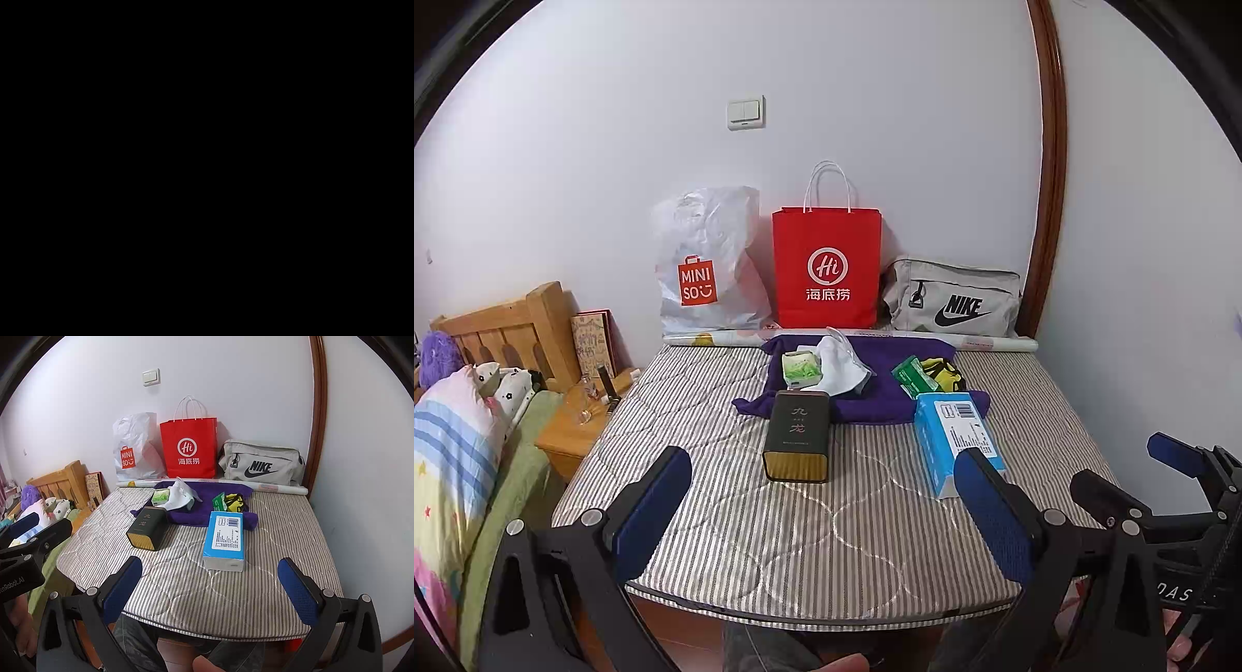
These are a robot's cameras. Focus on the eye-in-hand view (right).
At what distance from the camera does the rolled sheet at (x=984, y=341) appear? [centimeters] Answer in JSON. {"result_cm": 66.7}
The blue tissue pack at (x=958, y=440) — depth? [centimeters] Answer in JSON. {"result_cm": 38.2}
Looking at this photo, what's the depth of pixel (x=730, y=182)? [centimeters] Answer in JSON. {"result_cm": 65.5}
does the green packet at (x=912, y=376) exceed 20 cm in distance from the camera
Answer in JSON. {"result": true}
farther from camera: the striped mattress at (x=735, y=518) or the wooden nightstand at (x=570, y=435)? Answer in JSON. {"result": "wooden nightstand"}
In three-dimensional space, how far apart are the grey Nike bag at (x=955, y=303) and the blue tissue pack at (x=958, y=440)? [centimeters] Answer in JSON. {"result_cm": 38.7}
